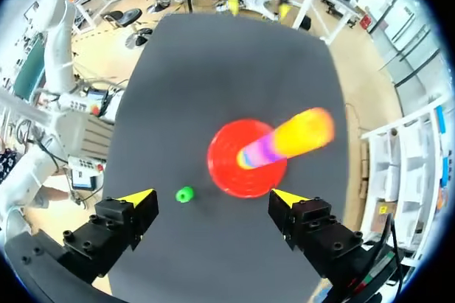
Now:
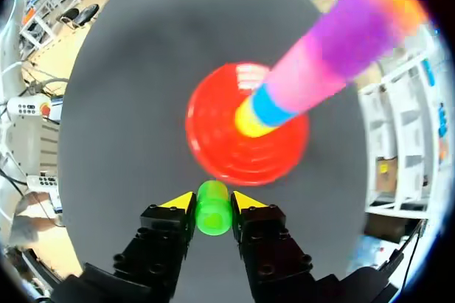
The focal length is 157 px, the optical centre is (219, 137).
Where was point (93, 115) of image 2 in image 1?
[145, 128]
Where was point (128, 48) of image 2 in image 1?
[175, 84]
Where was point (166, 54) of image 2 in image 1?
[202, 98]
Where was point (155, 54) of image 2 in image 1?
[195, 96]
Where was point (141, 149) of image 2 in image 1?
[178, 160]
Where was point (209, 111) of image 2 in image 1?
[224, 147]
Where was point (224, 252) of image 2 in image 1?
[214, 235]
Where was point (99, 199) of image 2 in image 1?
[139, 185]
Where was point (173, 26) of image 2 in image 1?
[210, 74]
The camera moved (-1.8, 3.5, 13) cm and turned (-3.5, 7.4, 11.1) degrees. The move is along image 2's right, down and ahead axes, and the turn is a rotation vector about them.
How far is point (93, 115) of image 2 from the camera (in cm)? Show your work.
Match in image 1: (145, 128)
Lens distortion: too large to triangulate
Depth by eye ≈ 19.5 cm
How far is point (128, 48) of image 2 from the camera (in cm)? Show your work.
Match in image 1: (175, 84)
Lens distortion: too large to triangulate
Depth by eye ≈ 21.5 cm
